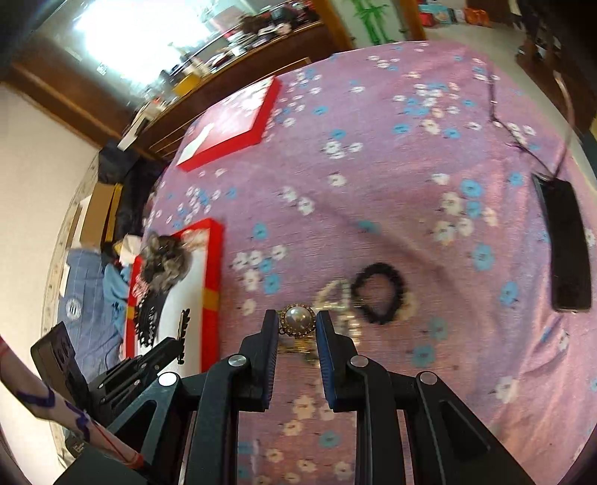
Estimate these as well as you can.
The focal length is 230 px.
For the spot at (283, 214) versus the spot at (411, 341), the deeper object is the spot at (283, 214).
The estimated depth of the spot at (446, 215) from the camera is 200 millimeters.
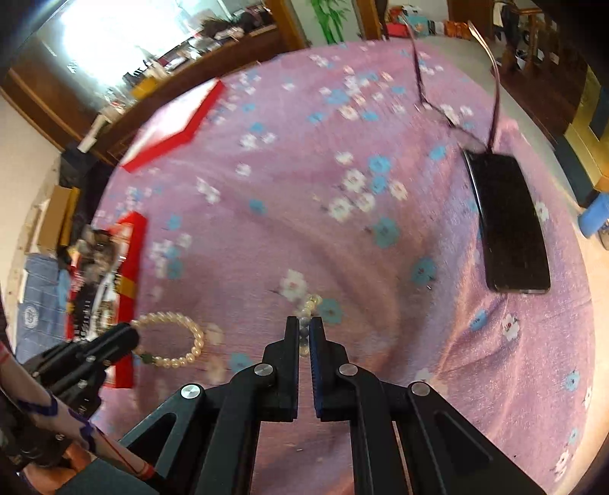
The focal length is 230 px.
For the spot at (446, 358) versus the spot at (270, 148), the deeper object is the spot at (270, 148).
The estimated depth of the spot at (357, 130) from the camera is 251 millimeters.
